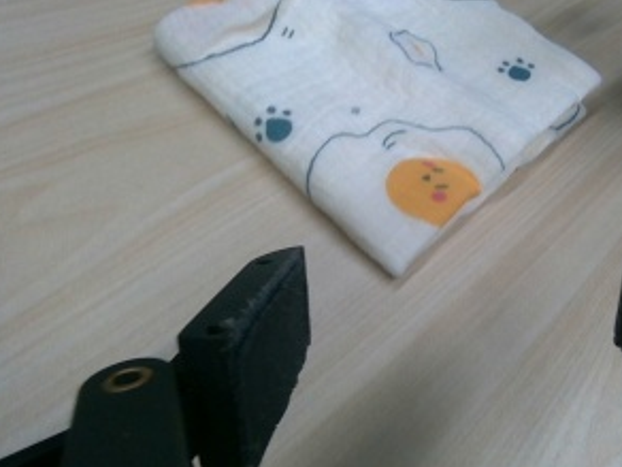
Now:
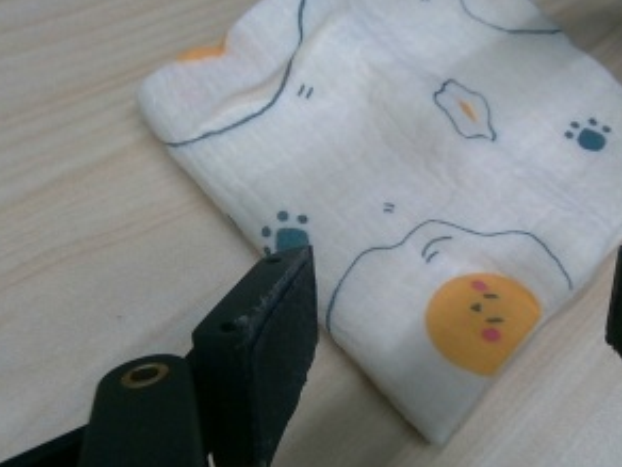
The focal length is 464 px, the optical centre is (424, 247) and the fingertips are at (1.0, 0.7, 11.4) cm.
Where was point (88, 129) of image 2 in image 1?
[113, 61]
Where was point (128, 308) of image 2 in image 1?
[147, 180]
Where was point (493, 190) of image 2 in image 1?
[438, 99]
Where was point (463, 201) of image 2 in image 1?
[415, 107]
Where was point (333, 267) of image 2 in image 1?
[311, 143]
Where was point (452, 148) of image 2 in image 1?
[405, 69]
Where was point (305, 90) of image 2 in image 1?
[288, 32]
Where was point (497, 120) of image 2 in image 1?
[442, 59]
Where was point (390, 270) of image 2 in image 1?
[357, 151]
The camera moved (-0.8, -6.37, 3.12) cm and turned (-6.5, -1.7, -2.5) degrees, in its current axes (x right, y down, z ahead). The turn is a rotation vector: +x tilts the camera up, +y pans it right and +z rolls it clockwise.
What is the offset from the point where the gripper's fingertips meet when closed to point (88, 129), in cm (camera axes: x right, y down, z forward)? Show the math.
Same point in image 1: (113, 61)
Lens distortion: small
Without the rotation = (113, 61) rotated by (6.5, 1.7, 2.5) degrees = (126, -13)
Disparity in y = -13 − 129 = -142 px
Pixels from centre = -13 − 247 = -260 px
Depth = (focal length × move down − pixels from centre × move ahead) ÷ disparity = (464 × (-6.37) − (-260) × 3.12) ÷ (-142) = (-2955.68 − (-811.2)) ÷ (-142) = -2144.48 ÷ (-142) = 15.1 cm
Right of the camera ≈ -11.1 cm
Down from the camera ≈ -3.9 cm
Offset = (right, down, depth) − fingertips = (-11.1, -3.9, 15.1) − (1.0, 0.7, 11.4) = (-12.1, -4.6, 3.7) cm
Would the fingertips close on that exact spot? no
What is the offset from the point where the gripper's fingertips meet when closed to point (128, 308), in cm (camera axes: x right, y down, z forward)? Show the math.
Same point in image 1: (147, 180)
Lens distortion: small
Without the rotation = (147, 180) rotated by (6.5, 1.7, 2.5) degrees = (163, 115)
Disparity in y = 115 − 308 = -193 px
Pixels from centre = 115 − 247 = -132 px
Depth = (focal length × move down − pixels from centre × move ahead) ÷ disparity = (464 × (-6.37) − (-132) × 3.12) ÷ (-193) = (-2955.68 − (-411.84)) ÷ (-193) = -2543.84 ÷ (-193) = 13.2 cm
Right of the camera = (x − centre x) × depth ÷ focal length = (128 − 424) × 13.2 ÷ 464 = -8.4 cm
Down from the camera = (y − centre y) × depth ÷ focal length = (308 − 247) × 13.2 ÷ 464 = 1.7 cm
Offset = (right, down, depth) − fingertips = (-8.4, 1.7, 13.2) − (1.0, 0.7, 11.4) = (-9.4, 1.0, 1.8) cm
Would the fingertips close on that exact spot? no
